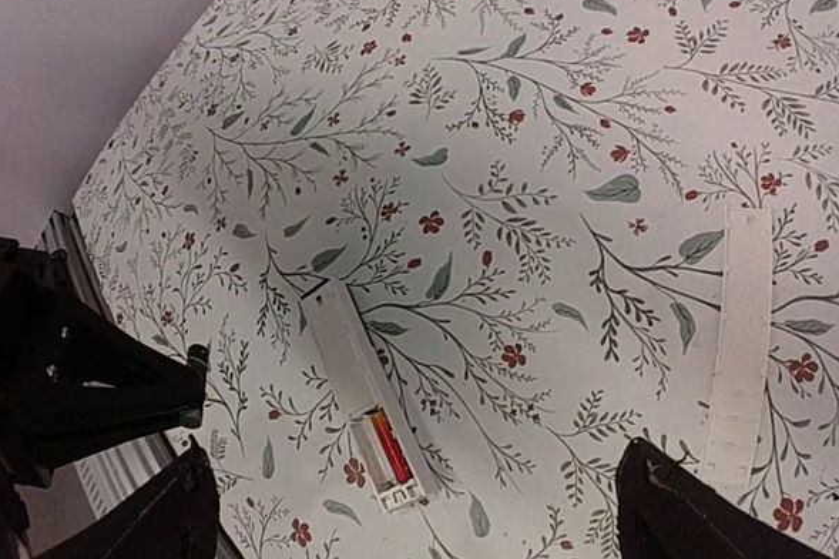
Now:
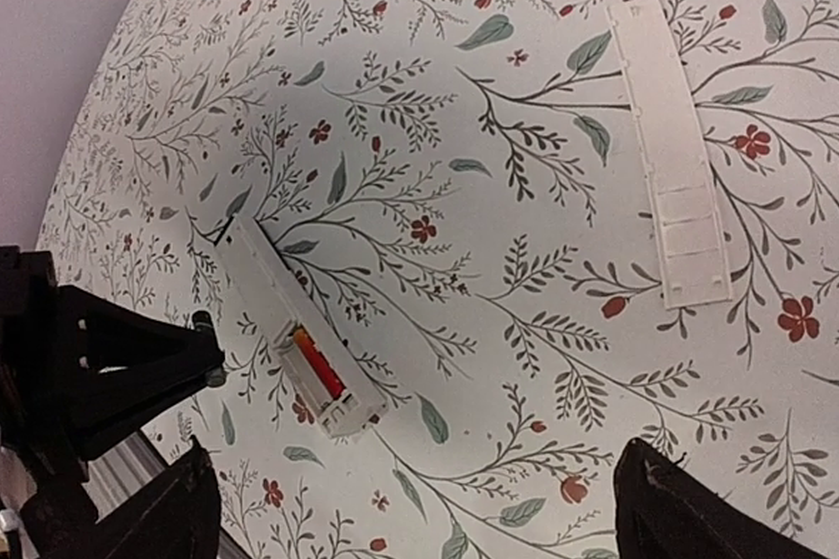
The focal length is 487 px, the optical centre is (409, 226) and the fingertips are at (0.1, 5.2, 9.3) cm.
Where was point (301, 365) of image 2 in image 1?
[370, 441]
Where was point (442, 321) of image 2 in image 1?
[510, 440]
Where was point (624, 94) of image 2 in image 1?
[718, 295]
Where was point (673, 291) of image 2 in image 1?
[705, 470]
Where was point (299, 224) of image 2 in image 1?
[391, 305]
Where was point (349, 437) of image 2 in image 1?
[396, 510]
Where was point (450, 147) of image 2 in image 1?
[557, 289]
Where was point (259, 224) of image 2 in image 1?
[348, 288]
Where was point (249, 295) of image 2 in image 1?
[332, 361]
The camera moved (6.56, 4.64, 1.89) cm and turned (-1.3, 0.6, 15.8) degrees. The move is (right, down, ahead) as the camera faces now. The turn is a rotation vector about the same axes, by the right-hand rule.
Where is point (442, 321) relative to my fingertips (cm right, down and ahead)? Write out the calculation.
Same point in image 1: (510, 440)
Lens distortion: too large to triangulate
Depth by eye ≈ 22.8 cm
Right of the camera = (x − centre x) × depth ÷ focal length = (442 − 409) × 22.8 ÷ 487 = 1.5 cm
Down from the camera = (y − centre y) × depth ÷ focal length = (321 − 226) × 22.8 ÷ 487 = 4.4 cm
From the fingertips = (right, down, depth) − fingertips = (1.5, 4.4, 22.8) − (0.1, 5.2, 9.3) = (1.4, -0.8, 13.5) cm
Would the fingertips close on that exact spot? no
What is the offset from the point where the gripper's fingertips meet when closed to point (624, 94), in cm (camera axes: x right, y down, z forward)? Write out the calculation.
Same point in image 1: (718, 295)
Lens distortion: too large to triangulate
Depth by eye ≈ 20.4 cm
Right of the camera ≈ 9.9 cm
Down from the camera ≈ -6.1 cm
From the fingertips = (right, down, depth) − fingertips = (9.9, -6.1, 20.4) − (0.1, 5.2, 9.3) = (9.8, -11.3, 11.1) cm
Would the fingertips close on that exact spot? no
